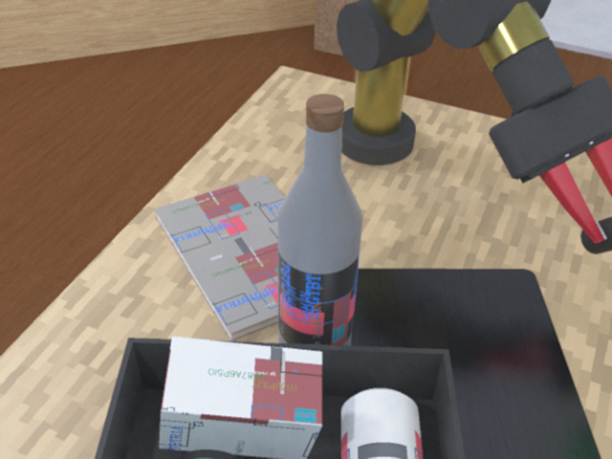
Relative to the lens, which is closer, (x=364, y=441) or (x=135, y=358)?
(x=364, y=441)

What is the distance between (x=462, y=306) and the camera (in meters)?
0.812

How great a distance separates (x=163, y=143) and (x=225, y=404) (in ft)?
6.927

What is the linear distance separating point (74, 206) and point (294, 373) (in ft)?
6.162

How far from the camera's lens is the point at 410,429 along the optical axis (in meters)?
0.616

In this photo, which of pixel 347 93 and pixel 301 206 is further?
pixel 347 93

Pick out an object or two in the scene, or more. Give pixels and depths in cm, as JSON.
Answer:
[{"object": "book", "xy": [230, 251], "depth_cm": 85.3}]

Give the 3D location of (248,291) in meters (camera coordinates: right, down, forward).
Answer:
(-0.065, 0.069, 0.805)

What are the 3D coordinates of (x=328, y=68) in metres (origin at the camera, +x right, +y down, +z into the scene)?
(0.094, -0.677, 3.012)

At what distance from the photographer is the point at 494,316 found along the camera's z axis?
80.1 centimetres

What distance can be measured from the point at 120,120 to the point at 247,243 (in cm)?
196.6

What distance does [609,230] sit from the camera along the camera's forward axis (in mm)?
730

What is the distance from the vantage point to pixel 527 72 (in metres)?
0.728

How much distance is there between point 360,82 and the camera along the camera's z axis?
3.166 ft

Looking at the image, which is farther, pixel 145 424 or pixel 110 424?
pixel 145 424

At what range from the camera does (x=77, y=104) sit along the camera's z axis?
108.64 inches

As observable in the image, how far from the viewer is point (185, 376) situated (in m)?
0.570

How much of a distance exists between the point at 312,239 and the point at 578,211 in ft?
0.983
